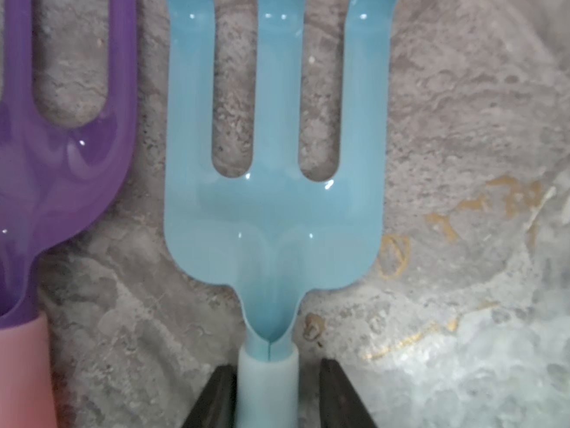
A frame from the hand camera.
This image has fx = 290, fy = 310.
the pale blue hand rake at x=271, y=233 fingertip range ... 0.044 metres
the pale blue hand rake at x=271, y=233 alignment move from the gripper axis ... left: 0.002 metres, up: 0.042 metres
